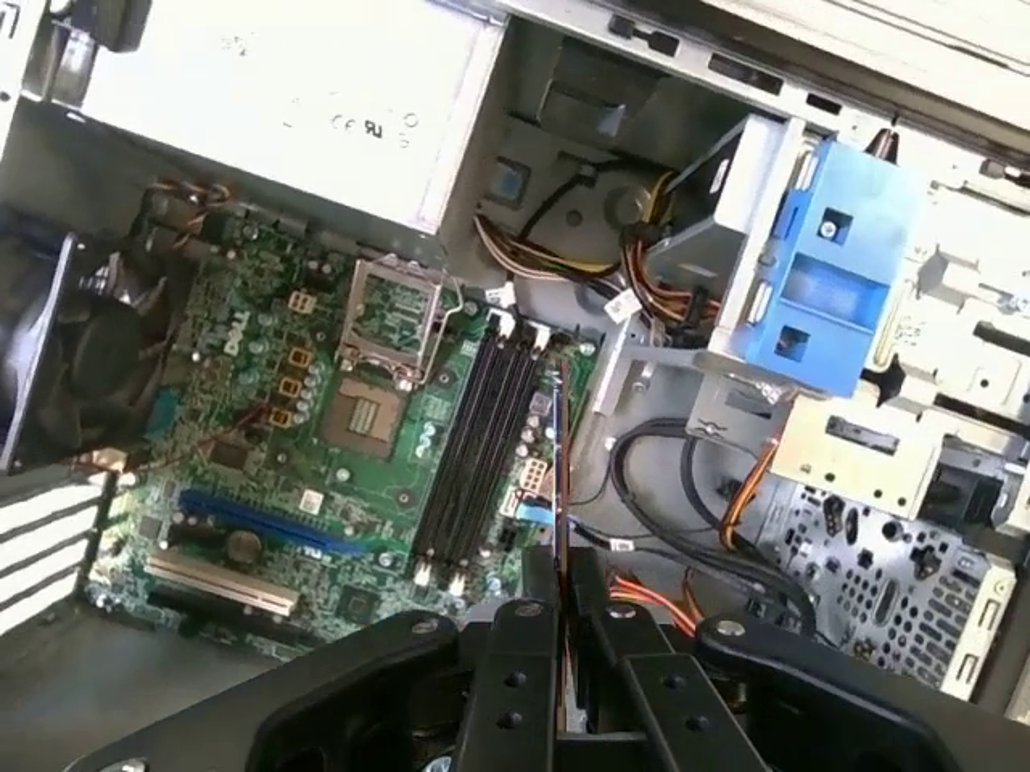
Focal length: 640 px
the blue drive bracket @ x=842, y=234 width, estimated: 4 centimeters
